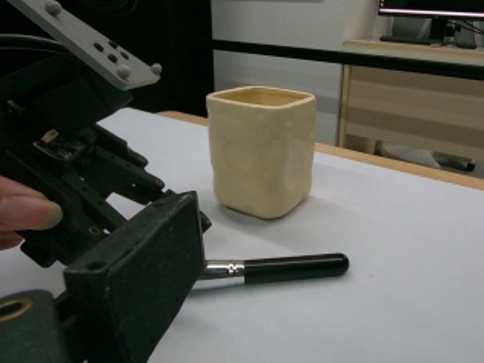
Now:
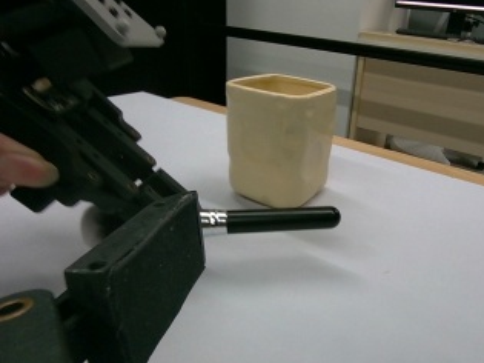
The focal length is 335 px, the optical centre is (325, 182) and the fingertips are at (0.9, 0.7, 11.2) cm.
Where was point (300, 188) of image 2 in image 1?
[284, 197]
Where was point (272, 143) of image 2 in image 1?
[253, 154]
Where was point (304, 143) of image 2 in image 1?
[286, 153]
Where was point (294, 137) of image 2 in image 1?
[275, 147]
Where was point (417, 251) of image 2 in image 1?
[404, 254]
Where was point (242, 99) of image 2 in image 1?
[221, 112]
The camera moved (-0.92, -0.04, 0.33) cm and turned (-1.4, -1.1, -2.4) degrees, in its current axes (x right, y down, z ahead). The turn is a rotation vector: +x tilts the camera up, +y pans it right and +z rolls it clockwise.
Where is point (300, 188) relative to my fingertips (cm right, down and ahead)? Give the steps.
Match in image 1: (284, 197)
Lens distortion: small
Corrected for the turn = (284, 197) rotated by (1.4, 1.1, 2.4) degrees = (290, 187)
Parallax in x = 290 - 300 = -10 px
Pixels from centre = 290 - 325 = -35 px
Depth = (focal length * move right - pixels from centre * move ahead) / parallax = (335 * (-0.92) - (-35) * 0.33) / (-10) = (-308.2 - (-11.55)) / (-10) = -296.65 / (-10) = 29.7 cm
Right of the camera = (x - centre x) * depth / focal length = (300 - 325) * 29.7 / 335 = -2.2 cm
Down from the camera = (y - centre y) * depth / focal length = (188 - 182) * 29.7 / 335 = 0.5 cm
From the fingertips = (right, down, depth) - fingertips = (-2.2, 0.5, 29.7) - (0.9, 0.7, 11.2) = (-3.1, -0.2, 18.5) cm
If I closed now, would that point be between the fingertips? no
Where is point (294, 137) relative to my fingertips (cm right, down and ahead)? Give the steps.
Match in image 1: (275, 147)
Lens distortion: small
Corrected for the turn = (275, 147) rotated by (1.4, 1.1, 2.4) degrees = (283, 137)
Parallax in x = 283 - 294 = -11 px
Pixels from centre = 283 - 325 = -42 px
Depth = (focal length * move right - pixels from centre * move ahead) / parallax = (335 * (-0.92) - (-42) * 0.33) / (-11) = (-308.2 - (-13.86)) / (-11) = -294.34 / (-11) = 26.8 cm
Right of the camera = (x - centre x) * depth / focal length = (294 - 325) * 26.8 / 335 = -2.5 cm
Down from the camera = (y - centre y) * depth / focal length = (137 - 182) * 26.8 / 335 = -3.6 cm
From the fingertips = (right, down, depth) - fingertips = (-2.5, -3.6, 26.8) - (0.9, 0.7, 11.2) = (-3.4, -4.3, 15.6) cm
If I closed now, would that point be between the fingertips? no
